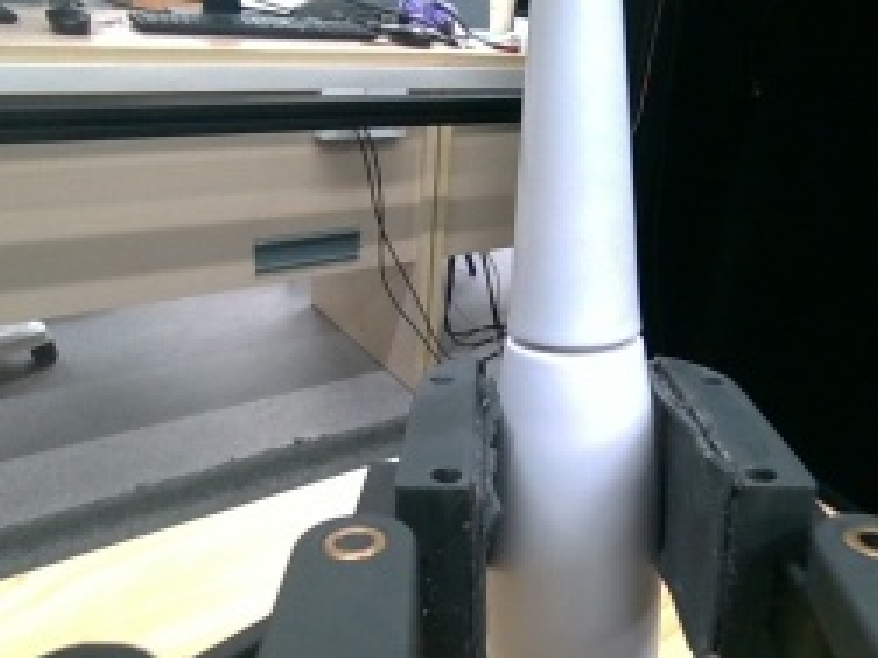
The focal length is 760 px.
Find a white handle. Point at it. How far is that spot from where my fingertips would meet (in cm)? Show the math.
Where the fingertips would meet: at (555, 432), depth ≈ 11.4 cm
White handle: at (571, 488), depth ≈ 9.1 cm
Forward = object depth - fingertip depth = 9.1 - 11.4 = -2.3 cm
Right of the fingertips ≈ 0.0 cm
Down from the fingertips ≈ 0.5 cm
Distance = √(forward² + right² + down²) = √((-2.3)² + 0.0² + 0.5²) = 2.4 cm
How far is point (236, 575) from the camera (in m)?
0.39
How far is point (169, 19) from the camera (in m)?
1.31
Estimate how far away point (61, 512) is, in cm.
123.3
